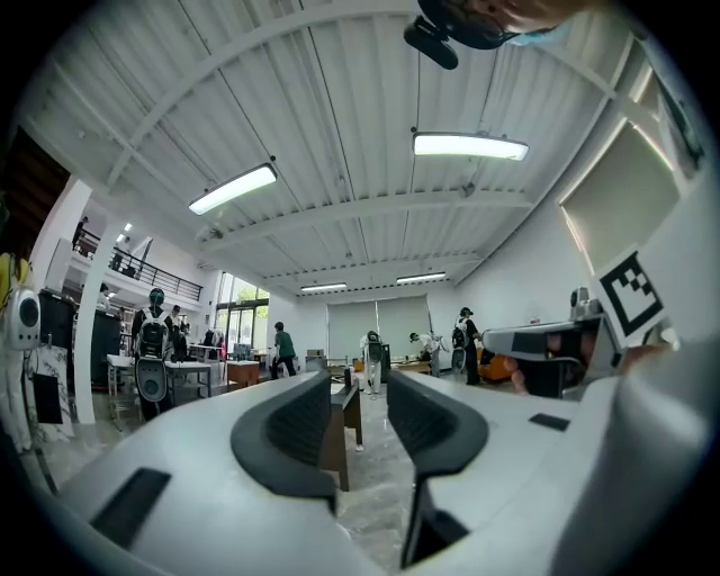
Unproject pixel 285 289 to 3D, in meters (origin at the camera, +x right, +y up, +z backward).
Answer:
(-2.215, -0.064, -4.950)

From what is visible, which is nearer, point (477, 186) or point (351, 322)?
point (477, 186)

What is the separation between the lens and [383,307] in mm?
5283

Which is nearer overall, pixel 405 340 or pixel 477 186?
pixel 477 186

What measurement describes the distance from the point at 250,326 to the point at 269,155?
5.327 meters

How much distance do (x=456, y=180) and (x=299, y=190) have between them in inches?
76.73

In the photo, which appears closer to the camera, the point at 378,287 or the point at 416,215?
the point at 416,215

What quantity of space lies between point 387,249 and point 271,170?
8.322ft

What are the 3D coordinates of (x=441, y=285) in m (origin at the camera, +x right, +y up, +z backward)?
(2.702, 0.078, -5.155)

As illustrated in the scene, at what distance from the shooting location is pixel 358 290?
17.568 feet

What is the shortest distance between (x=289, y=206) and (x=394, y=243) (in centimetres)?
197.9

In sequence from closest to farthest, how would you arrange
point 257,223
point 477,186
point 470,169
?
1. point 470,169
2. point 477,186
3. point 257,223

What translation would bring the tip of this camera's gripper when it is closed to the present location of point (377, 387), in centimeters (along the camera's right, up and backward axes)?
(43.6, -221.5, -340.1)

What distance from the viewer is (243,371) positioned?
9.482 ft

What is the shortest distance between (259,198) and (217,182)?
0.559 metres

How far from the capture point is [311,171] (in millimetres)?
1610

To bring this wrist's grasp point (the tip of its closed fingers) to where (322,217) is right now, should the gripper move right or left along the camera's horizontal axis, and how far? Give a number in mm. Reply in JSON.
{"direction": "left", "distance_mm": 468}

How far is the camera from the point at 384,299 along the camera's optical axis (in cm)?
533.0

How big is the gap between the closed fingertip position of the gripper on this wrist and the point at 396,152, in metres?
2.003

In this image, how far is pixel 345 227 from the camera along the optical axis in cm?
263.7

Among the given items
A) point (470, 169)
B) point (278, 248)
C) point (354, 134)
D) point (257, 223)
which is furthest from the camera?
point (278, 248)

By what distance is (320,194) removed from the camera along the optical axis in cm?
193.8

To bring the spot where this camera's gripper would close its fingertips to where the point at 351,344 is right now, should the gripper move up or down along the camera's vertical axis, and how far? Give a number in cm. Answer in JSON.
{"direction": "down", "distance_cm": 173.0}

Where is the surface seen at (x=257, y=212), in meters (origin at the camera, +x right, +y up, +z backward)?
(-1.419, 1.068, -2.078)

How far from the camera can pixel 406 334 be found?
502.0cm

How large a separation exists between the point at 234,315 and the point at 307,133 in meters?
6.052

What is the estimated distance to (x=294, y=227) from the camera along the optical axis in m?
2.195
